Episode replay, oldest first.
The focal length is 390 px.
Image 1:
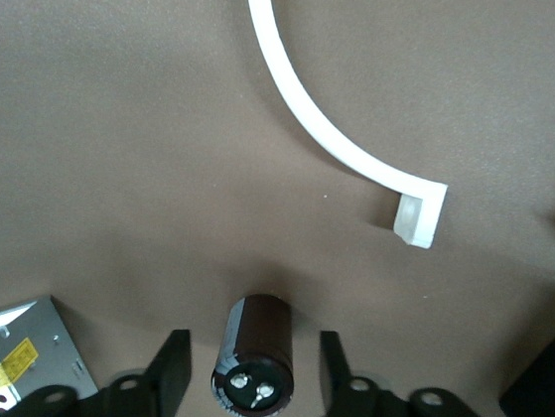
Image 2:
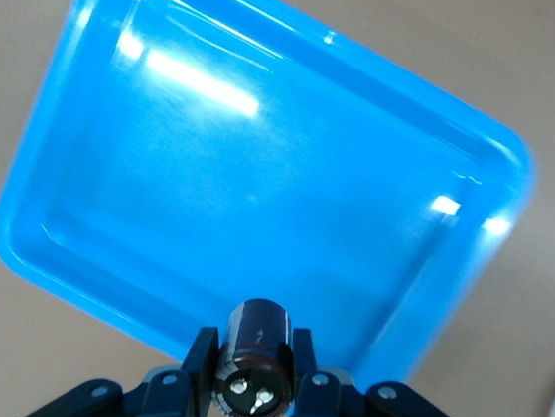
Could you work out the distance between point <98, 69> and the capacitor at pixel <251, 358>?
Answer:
around 25.1 centimeters
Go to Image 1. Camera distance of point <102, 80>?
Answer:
around 15.5 centimeters
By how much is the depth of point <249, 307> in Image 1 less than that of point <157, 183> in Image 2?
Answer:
14.0 centimeters
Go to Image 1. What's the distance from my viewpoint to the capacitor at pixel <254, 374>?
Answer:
around 13.2 centimeters
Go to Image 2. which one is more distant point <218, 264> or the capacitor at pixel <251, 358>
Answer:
point <218, 264>
